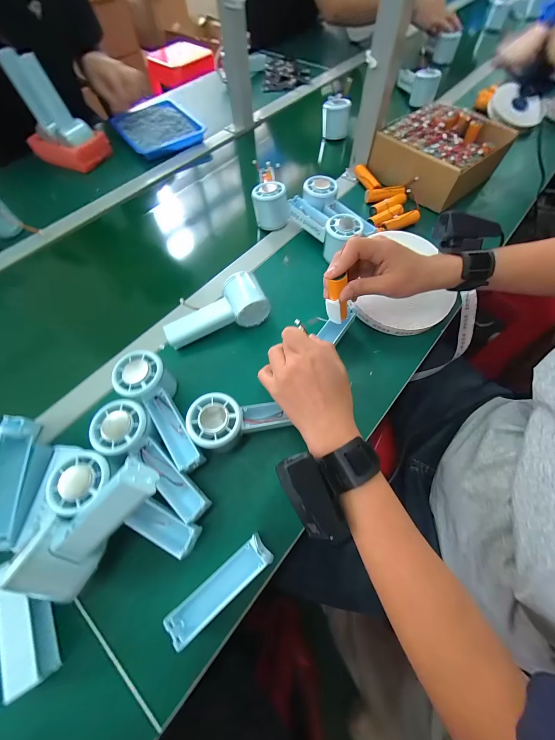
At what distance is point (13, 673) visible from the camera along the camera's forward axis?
0.223 m

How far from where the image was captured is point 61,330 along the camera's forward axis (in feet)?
3.209

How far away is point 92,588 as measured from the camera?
0.257 m

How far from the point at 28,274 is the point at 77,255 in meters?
0.235

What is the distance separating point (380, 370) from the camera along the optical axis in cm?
36.4

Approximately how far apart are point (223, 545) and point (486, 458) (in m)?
0.315

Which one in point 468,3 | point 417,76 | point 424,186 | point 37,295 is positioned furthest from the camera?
point 468,3

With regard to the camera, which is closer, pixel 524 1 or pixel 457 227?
pixel 457 227

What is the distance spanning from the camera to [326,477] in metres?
0.232

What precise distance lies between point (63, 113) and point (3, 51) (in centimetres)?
9.8

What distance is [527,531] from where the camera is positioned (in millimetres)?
252

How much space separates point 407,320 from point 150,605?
448 mm

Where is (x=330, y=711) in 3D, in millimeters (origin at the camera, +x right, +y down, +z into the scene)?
(136, 876, 676)

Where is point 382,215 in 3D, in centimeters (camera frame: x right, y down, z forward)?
(18.4, -27.2, 46.4)

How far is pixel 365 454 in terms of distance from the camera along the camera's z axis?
23.5 centimetres

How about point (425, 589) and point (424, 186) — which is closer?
point (425, 589)

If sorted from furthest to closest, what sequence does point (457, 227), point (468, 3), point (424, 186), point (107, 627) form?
point (468, 3), point (424, 186), point (457, 227), point (107, 627)

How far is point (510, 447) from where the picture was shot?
310 mm

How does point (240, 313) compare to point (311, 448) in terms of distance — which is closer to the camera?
point (311, 448)

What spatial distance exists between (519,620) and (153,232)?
1.129m

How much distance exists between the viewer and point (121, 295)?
1030 mm

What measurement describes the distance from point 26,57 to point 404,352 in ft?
2.754

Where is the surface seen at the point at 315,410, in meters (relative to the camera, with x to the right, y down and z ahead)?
(0.037, 0.040, 0.260)
